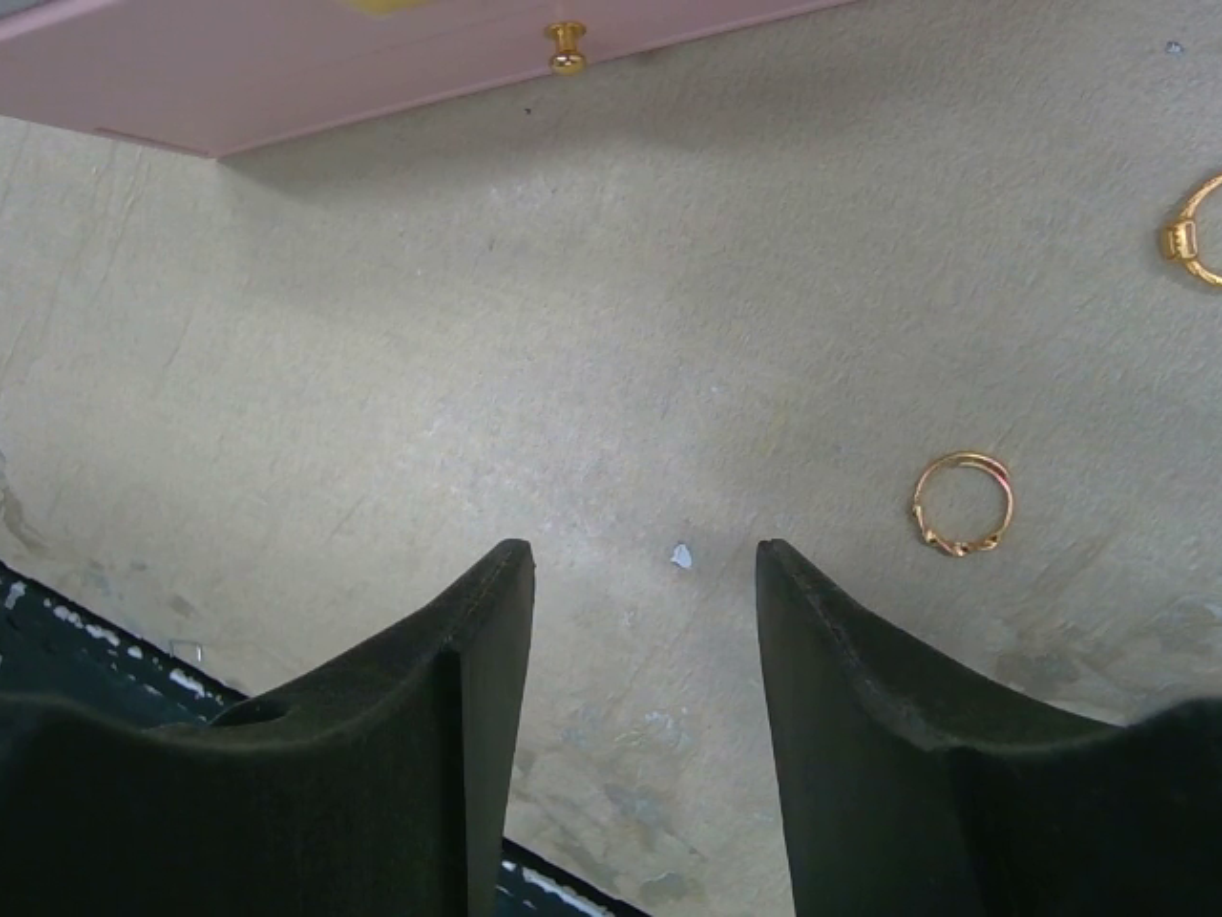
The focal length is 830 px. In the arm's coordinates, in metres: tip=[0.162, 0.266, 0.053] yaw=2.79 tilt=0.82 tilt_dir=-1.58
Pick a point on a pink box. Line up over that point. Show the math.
Pink box: at (205, 77)
Going straight down, the gripper lands at: (710, 513)
Error right in the image ≈ -0.090 m
Error up in the image ≈ 0.091 m
Image right, in the arm's axes = (cos(yaw), sin(yaw)) = (cos(2.79), sin(2.79)) = (-0.939, 0.344)
Image up, in the arm's axes = (-sin(yaw), cos(yaw)) = (-0.344, -0.939)
Move = error right × image right + error up × image up = -0.090 × (-0.939, 0.344) + 0.091 × (-0.344, -0.939) = (0.053, -0.116) m
Goal = tip + move = (0.162, 0.266) + (0.053, -0.116) = (0.215, 0.150) m
Distance to move = √(0.053² + (-0.116)²) = 0.128 m
Already lined up (within 0.02 m)? 0.128 ≥ 0.02, so no
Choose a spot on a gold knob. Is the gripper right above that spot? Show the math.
Gold knob: at (571, 62)
Going straight down, the gripper lands at: (710, 513)
Error right in the image ≈ -0.021 m
Error up in the image ≈ 0.093 m
Image right, in the arm's axes = (cos(yaw), sin(yaw)) = (cos(2.79), sin(2.79)) = (-0.939, 0.344)
Image up, in the arm's axes = (-sin(yaw), cos(yaw)) = (-0.344, -0.939)
Move = error right × image right + error up × image up = -0.021 × (-0.939, 0.344) + 0.093 × (-0.344, -0.939) = (-0.012, -0.095) m
Goal = tip + move = (0.162, 0.266) + (-0.012, -0.095) = (0.150, 0.171) m
Distance to move = √((-0.012)² + (-0.095)²) = 0.096 m
Lined up (within 0.02 m)? 0.096 ≥ 0.02, so no
